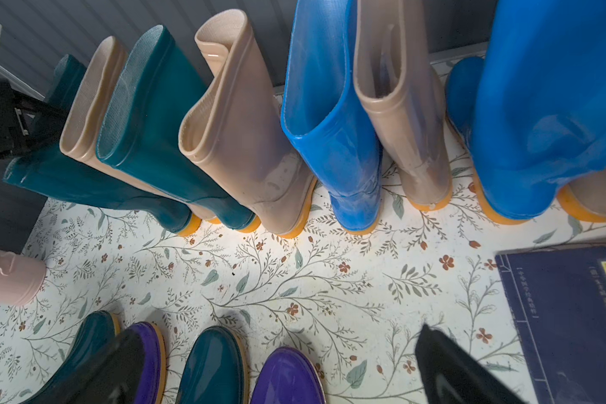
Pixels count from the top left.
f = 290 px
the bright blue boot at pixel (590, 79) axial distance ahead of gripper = 14 centimeters
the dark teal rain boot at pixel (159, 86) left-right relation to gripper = Left
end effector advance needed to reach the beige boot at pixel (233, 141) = 18 centimeters
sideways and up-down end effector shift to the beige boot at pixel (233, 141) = Left 5 centimeters; up 1 centimeter
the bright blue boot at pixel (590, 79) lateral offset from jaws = Right 20 centimeters
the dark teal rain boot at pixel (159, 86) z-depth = 31 centimeters
